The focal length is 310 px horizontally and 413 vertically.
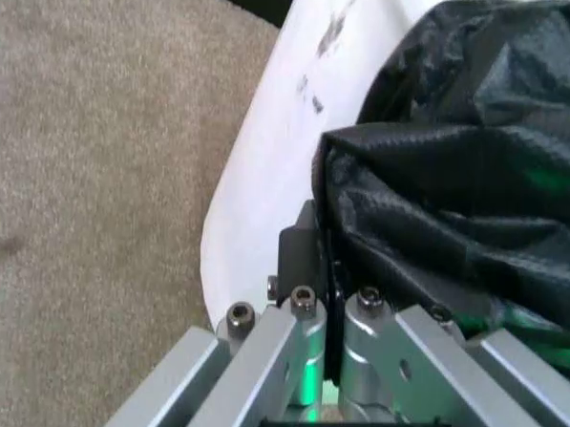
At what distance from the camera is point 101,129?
11.77 inches

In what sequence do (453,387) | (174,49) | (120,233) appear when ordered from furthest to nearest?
(174,49), (120,233), (453,387)

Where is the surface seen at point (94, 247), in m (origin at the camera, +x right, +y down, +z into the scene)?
(-0.163, 0.022, 0.265)

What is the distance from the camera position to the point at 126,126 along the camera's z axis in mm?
312

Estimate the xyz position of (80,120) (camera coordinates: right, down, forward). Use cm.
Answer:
(-19.2, -6.5, 29.1)

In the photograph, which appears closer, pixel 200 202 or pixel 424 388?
pixel 424 388

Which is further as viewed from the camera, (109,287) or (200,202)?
(200,202)

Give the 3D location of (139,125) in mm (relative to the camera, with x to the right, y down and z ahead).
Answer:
(-149, -68, 320)

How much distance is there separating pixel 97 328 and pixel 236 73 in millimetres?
279

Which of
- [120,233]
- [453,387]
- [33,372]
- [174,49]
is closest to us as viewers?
[453,387]

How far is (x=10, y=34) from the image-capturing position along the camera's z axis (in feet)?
0.930

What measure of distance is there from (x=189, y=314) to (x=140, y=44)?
0.768 feet

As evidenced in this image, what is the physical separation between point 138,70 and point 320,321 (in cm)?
33.5

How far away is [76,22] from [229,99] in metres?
0.167

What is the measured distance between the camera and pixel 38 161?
0.264 meters

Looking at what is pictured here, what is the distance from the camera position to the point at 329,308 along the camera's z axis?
0.098 m

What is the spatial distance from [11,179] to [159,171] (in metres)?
0.115

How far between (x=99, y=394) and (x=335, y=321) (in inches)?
8.83

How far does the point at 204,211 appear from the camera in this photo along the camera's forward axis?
327 millimetres

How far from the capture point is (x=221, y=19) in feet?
1.408

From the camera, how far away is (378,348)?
0.083 metres

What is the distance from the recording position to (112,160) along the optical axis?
0.295 meters

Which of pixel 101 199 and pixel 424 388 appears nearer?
pixel 424 388
